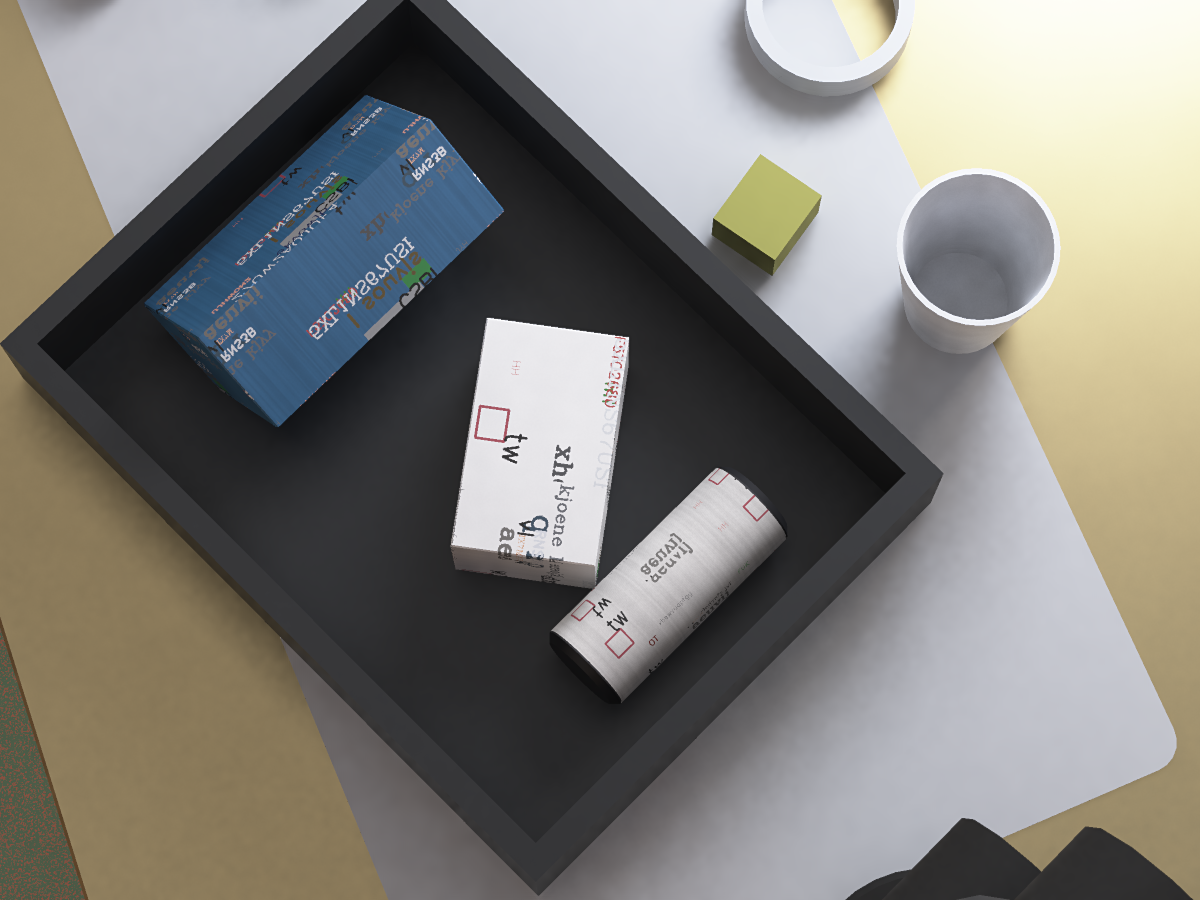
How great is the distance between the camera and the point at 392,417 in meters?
1.876

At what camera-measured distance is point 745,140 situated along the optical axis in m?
1.914

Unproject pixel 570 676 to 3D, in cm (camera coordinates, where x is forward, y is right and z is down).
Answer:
(184.4, -1.6, 12.1)

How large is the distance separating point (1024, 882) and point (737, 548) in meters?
0.291

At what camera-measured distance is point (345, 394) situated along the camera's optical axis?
187.9 cm

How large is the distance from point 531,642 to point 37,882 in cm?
75.4

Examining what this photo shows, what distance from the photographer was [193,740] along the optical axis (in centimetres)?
184.0

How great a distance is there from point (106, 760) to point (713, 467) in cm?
36.2

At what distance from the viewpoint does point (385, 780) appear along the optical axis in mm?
1835

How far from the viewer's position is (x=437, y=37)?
73.64 inches

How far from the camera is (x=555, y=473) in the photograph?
1.803 meters

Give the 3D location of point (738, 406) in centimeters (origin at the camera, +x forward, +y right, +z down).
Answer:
(187.7, 7.5, -2.4)

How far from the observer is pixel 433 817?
1.830 m

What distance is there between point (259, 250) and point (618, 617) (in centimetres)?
26.9

